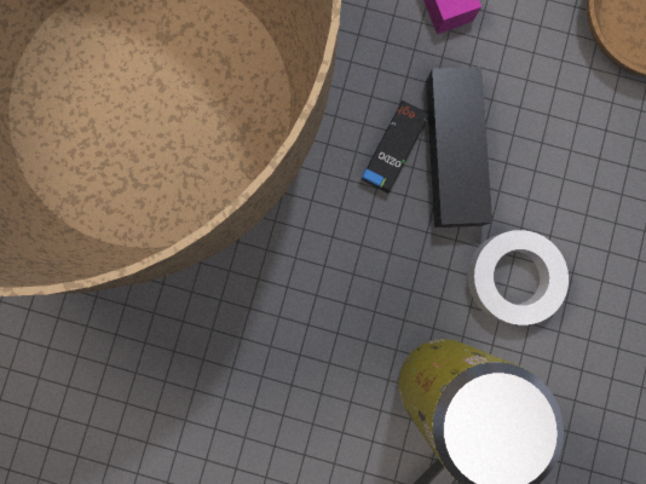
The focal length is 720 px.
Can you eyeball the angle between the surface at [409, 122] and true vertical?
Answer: 90°
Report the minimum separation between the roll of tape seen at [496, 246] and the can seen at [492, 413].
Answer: 2.2 cm
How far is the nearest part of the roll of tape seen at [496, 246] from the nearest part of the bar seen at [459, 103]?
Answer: 0.8 cm
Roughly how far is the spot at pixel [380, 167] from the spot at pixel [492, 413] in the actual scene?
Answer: 17.4 cm
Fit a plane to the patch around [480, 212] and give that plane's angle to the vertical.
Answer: 90°
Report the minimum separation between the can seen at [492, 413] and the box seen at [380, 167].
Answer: 9.0 cm
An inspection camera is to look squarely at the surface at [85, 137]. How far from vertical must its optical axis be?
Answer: 0°
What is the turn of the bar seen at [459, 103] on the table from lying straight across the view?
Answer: 88°
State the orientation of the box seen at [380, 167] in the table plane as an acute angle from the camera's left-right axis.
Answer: 62°
